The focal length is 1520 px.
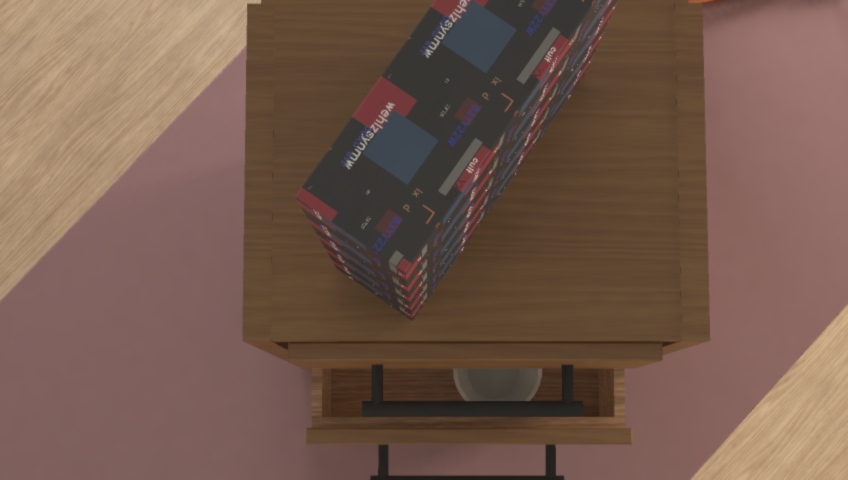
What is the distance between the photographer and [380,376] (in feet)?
3.394

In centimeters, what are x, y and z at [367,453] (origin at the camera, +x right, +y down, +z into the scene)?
(-5.3, 19.9, 141.6)

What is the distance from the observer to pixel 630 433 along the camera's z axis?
1.119 metres

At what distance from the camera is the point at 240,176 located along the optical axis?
1448 mm

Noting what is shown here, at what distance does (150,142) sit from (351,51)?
130.6 centimetres

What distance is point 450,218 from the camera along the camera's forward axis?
695 mm

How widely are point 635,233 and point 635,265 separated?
0.067 ft

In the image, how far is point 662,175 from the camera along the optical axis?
96.8 cm

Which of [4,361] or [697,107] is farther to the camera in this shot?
[4,361]

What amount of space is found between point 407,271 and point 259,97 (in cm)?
34.5

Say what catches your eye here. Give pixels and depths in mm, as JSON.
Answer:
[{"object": "box", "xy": [445, 137], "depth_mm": 662}]

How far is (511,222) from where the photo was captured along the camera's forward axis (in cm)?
96.5

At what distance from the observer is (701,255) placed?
3.155ft

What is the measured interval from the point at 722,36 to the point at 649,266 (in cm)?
56.4

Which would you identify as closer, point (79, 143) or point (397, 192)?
point (397, 192)

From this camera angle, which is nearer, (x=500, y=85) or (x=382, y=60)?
(x=500, y=85)

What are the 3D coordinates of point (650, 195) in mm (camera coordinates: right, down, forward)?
(144, -28, 967)

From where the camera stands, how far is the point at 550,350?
0.975 meters
